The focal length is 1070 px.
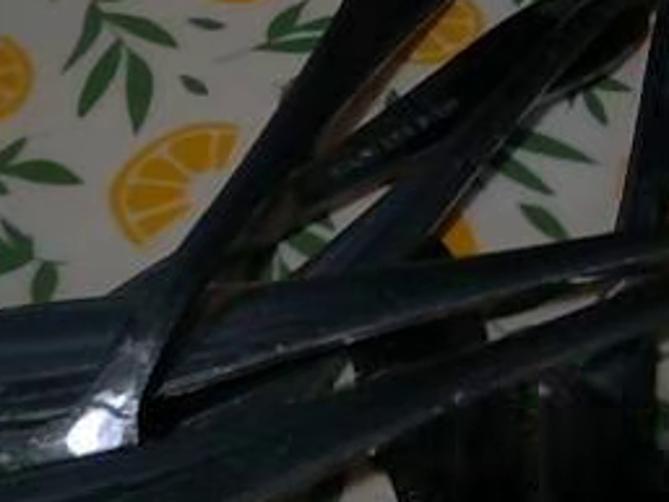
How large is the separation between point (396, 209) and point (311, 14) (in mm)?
50

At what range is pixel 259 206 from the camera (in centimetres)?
15.5

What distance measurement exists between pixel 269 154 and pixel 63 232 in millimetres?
32

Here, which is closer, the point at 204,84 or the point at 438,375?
the point at 438,375

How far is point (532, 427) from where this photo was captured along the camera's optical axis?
106 mm

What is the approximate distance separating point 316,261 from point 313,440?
1.34 inches

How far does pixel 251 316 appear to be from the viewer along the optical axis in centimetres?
14.1

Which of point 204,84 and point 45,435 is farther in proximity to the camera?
point 204,84

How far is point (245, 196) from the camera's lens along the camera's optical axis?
15.5 centimetres

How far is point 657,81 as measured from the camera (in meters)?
0.162

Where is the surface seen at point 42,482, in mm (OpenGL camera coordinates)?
(-32, -26, -121)

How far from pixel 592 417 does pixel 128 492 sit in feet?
0.170

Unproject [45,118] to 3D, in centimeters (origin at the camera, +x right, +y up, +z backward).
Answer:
(-4.5, 2.1, -17.4)

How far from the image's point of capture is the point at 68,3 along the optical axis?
0.188 m

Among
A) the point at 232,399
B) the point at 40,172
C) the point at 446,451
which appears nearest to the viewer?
the point at 446,451

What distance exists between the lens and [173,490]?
0.120 meters

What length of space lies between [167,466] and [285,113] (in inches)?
2.51

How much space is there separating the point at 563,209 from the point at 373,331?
0.038 metres

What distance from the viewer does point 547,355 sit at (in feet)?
0.383

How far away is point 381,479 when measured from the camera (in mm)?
131

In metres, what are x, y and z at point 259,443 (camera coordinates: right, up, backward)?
(-0.008, -0.022, -0.124)

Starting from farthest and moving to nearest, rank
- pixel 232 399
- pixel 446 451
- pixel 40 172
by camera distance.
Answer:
1. pixel 40 172
2. pixel 232 399
3. pixel 446 451
